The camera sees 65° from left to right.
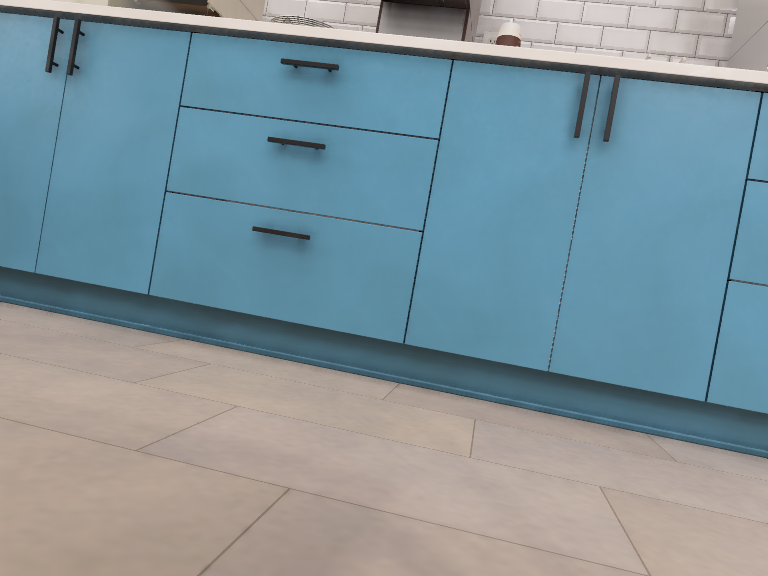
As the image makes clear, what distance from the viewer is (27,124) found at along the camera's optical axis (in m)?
1.681

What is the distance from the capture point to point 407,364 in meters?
1.559

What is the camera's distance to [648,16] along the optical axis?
202.0cm

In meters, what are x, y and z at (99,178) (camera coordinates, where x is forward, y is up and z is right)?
(1.640, 0.300, -0.779)

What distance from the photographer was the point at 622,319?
1396mm

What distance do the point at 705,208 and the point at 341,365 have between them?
953mm

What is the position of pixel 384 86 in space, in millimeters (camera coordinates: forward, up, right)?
(1502, 505, 1)

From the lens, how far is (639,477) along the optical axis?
103.1cm

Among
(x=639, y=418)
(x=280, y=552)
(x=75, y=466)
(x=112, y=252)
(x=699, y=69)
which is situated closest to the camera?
(x=280, y=552)

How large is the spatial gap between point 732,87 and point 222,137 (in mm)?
1245

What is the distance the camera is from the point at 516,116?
4.738ft

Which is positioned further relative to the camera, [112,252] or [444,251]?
[112,252]

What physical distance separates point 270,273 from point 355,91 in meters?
0.511

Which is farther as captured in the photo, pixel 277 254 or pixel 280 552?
pixel 277 254

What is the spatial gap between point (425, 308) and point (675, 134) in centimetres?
70.5

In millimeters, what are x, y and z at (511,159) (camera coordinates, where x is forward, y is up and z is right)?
(1445, 310, 308)

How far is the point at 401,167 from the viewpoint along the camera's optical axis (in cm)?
149.2

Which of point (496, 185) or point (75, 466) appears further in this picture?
point (496, 185)

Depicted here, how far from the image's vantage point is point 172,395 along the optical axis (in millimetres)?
1038

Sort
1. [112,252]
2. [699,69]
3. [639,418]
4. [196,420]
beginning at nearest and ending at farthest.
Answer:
1. [196,420]
2. [699,69]
3. [639,418]
4. [112,252]

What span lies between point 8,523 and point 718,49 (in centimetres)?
227.4

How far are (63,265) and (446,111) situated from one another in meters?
1.119

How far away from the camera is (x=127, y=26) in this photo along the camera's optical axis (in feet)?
5.349
